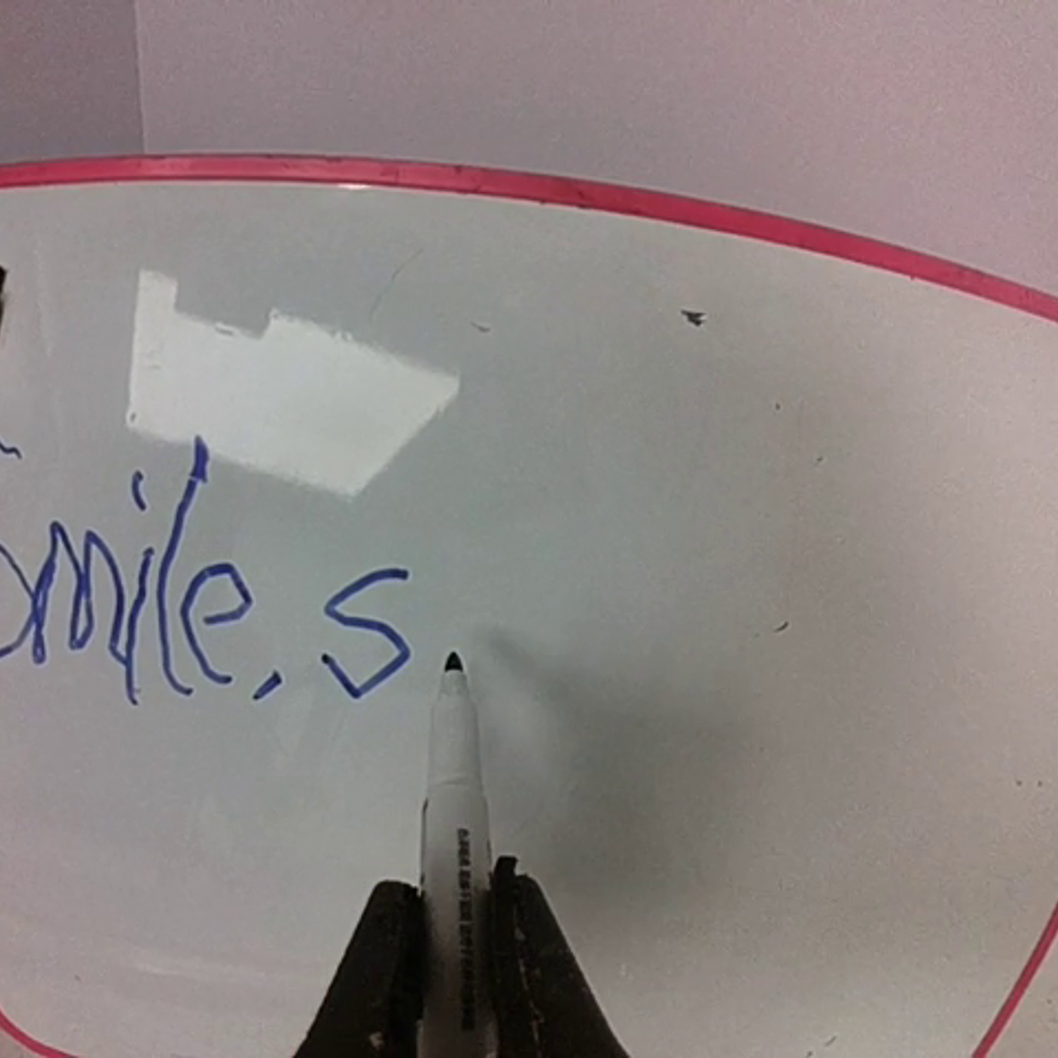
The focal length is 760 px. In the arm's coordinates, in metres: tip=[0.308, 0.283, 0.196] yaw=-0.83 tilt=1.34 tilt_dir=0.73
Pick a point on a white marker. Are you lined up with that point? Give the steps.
White marker: pixel (455, 805)
Where the gripper would land if lowered vertically: (467, 911)
Offset right in the image ≈ -0.001 m
Offset up in the image ≈ 0.018 m
Image right, in the arm's axes = (cos(yaw), sin(yaw)) = (cos(-0.83), sin(-0.83)) = (0.675, -0.738)
Image up, in the arm's axes = (-sin(yaw), cos(yaw)) = (0.738, 0.675)
Move = offset right × image right + offset up × image up = -0.001 × (0.675, -0.738) + 0.018 × (0.738, 0.675) = (0.013, 0.013) m
New position = tip + move = (0.308, 0.283) + (0.013, 0.013) = (0.321, 0.296) m
Distance to move = √(0.013² + 0.013²) = 0.018 m
Lined up (within 0.02 m)? 0.018 < 0.02, so yes
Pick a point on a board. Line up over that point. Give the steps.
Board: pixel (799, 552)
Where the gripper would land if lowered vertically: (467, 911)
Offset right in the image ≈ 0.072 m
Offset up in the image ≈ 0.073 m
Image right, in the arm's axes = (cos(yaw), sin(yaw)) = (cos(-0.83), sin(-0.83)) = (0.675, -0.738)
Image up, in the arm's axes = (-sin(yaw), cos(yaw)) = (0.738, 0.675)
Move = offset right × image right + offset up × image up = 0.072 × (0.675, -0.738) + 0.073 × (0.738, 0.675) = (0.102, -0.004) m
New position = tip + move = (0.308, 0.283) + (0.102, -0.004) = (0.410, 0.279) m
Distance to move = √(0.102² + (-0.004)²) = 0.102 m
Lined up before the move (within 0.02 m)? 0.102 ≥ 0.02, so no
